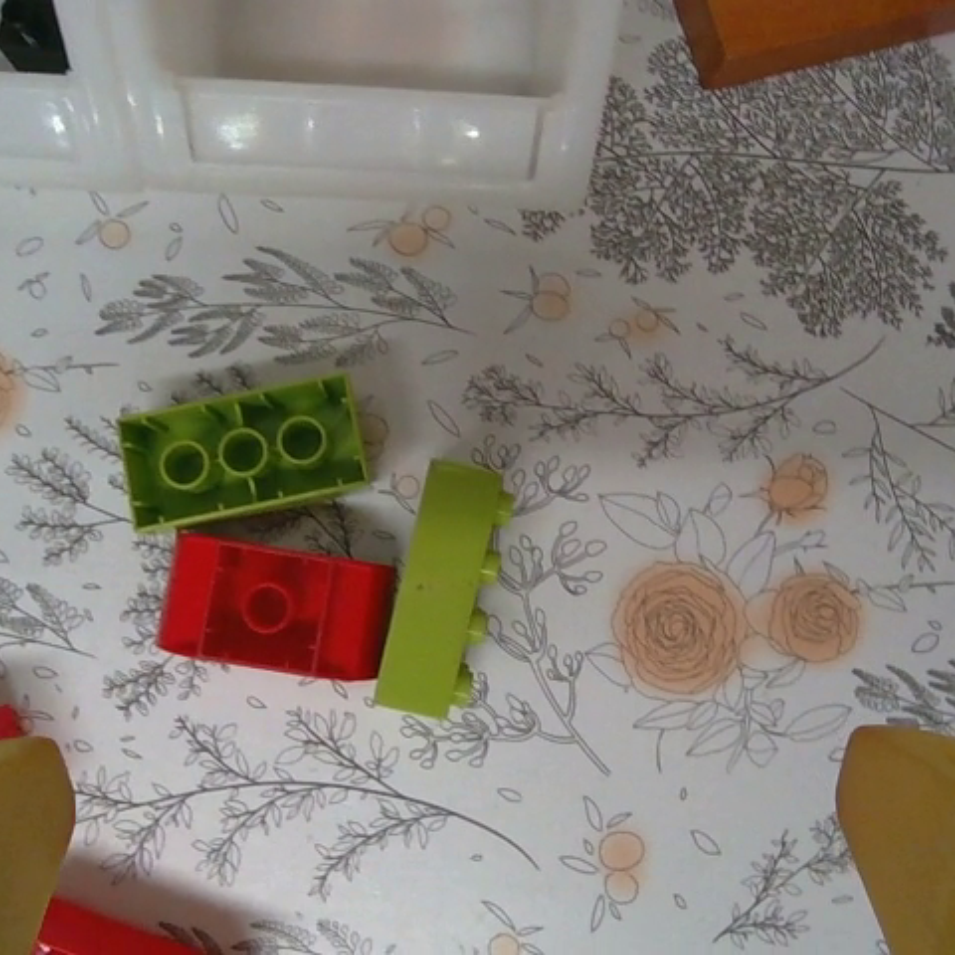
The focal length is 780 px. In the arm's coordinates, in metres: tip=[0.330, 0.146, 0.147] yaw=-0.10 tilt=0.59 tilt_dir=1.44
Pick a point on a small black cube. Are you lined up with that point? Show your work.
Small black cube: at (28, 38)
Going straight down, the gripper lands at: (447, 682)
Error right in the picture ≈ -0.117 m
Error up in the picture ≈ 0.183 m
Picture right, in the arm's axes = (cos(yaw), sin(yaw)) = (cos(-0.10), sin(-0.10)) = (0.995, -0.100)
Picture up, in the arm's axes = (-sin(yaw), cos(yaw)) = (0.100, 0.995)
Move = error right · picture right + error up · picture up = -0.117 · (0.995, -0.100) + 0.183 · (0.100, 0.995) = (-0.098, 0.194) m
New position = tip + move = (0.330, 0.146) + (-0.098, 0.194) = (0.232, 0.340) m
Length of the move = √((-0.098)² + 0.194²) = 0.217 m
Lined up (within 0.02 m)? 0.217 ≥ 0.02, so no
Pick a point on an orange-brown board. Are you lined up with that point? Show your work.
Orange-brown board: at (745, 40)
Going straight down, the gripper lands at: (447, 682)
Error right in the picture ≈ 0.093 m
Error up in the picture ≈ 0.183 m
Picture right, in the arm's axes = (cos(yaw), sin(yaw)) = (cos(-0.10), sin(-0.10)) = (0.995, -0.100)
Picture up, in the arm's axes = (-sin(yaw), cos(yaw)) = (0.100, 0.995)
Move = error right · picture right + error up · picture up = 0.093 · (0.995, -0.100) + 0.183 · (0.100, 0.995) = (0.111, 0.173) m
New position = tip + move = (0.330, 0.146) + (0.111, 0.173) = (0.441, 0.319) m
Length of the move = √(0.111² + 0.173²) = 0.206 m
Lined up (within 0.02 m)? 0.206 ≥ 0.02, so no
